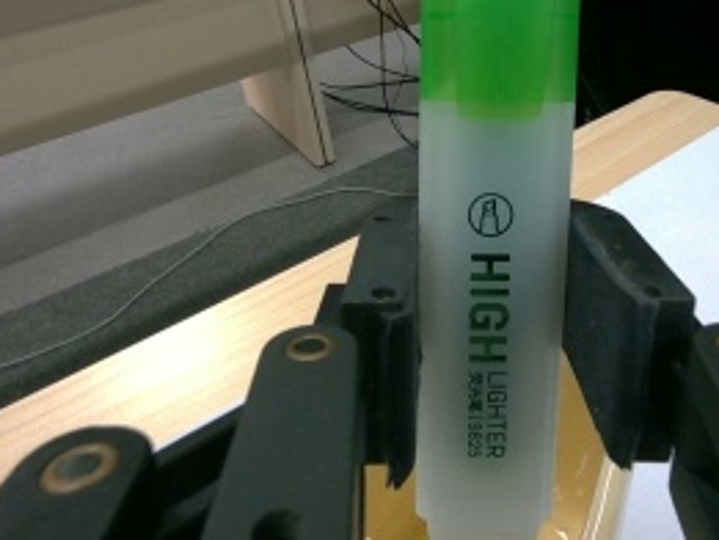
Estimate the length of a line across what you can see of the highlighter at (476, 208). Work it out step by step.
Physical span ≈ 2.2 cm
Endpoints: (419, 208), (568, 209)
Apparent span = sqrt((568 - 419)^2 + (209 - 208)^2) = 149 px
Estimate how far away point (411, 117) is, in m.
2.001
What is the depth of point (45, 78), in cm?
125.1
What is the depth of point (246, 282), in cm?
140.6
